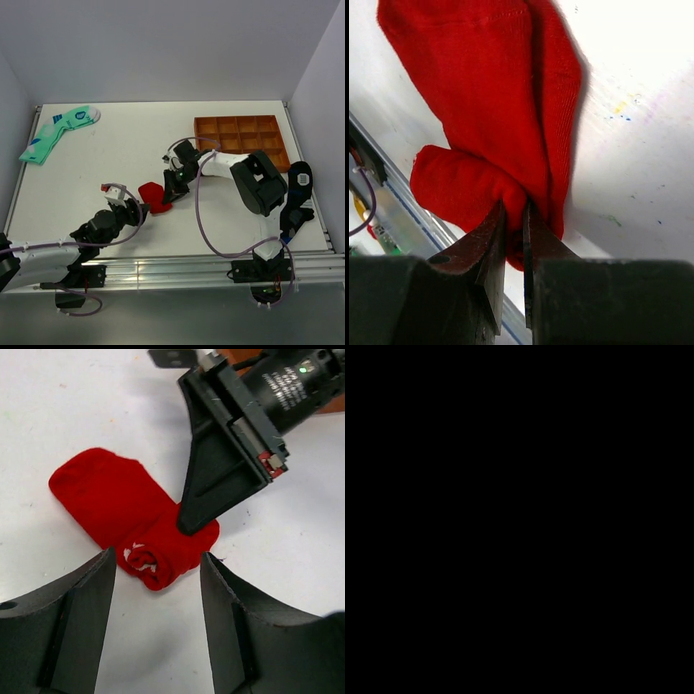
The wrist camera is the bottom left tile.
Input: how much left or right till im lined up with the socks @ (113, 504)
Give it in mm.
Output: 40 millimeters to the left
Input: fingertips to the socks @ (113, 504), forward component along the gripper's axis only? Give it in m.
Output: ~0.077 meters
